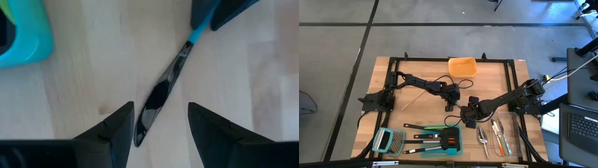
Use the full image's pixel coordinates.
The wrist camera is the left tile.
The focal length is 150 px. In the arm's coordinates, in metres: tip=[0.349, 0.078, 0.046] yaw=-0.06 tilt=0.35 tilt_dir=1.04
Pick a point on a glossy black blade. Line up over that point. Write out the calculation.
Glossy black blade: pixel (159, 99)
Spot straight below the gripper: (149, 97)
Offset right in the picture ≈ 0.010 m
Offset up in the picture ≈ -0.001 m
Picture right, in the arm's axes = (cos(yaw), sin(yaw)) = (cos(-0.06), sin(-0.06)) = (0.998, -0.060)
Picture up, in the arm's axes = (-sin(yaw), cos(yaw)) = (0.060, 0.998)
Move = offset right × picture right + offset up × picture up = 0.010 × (0.998, -0.060) + (-0.001) × (0.060, 0.998) = (0.010, -0.002) m
New position = tip + move = (0.349, 0.078) + (0.010, -0.002) = (0.359, 0.076) m
Length of the move = √(0.010² + (-0.002)²) = 0.010 m
Already lined up (within 0.02 m)? 0.010 < 0.02, so yes
